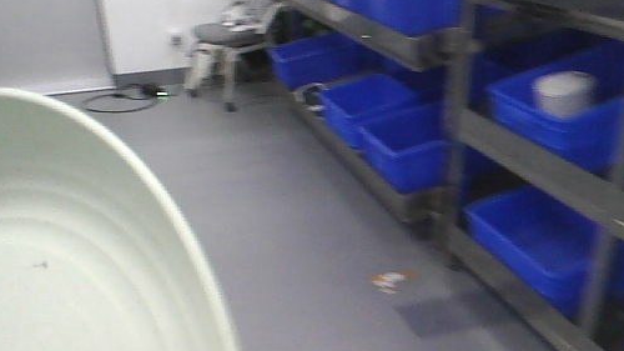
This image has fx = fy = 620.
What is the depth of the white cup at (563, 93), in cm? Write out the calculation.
Real size ≈ 12.6 cm
Edges: (563, 71), (563, 118)
Size in the image = 118 − 71 = 47 px
Depth = focal length × real size / size in the image = 620 × 12.6 / 47 = 166.2 cm
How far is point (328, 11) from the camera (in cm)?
240.1
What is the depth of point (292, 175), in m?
2.68
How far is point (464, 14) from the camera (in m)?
1.68
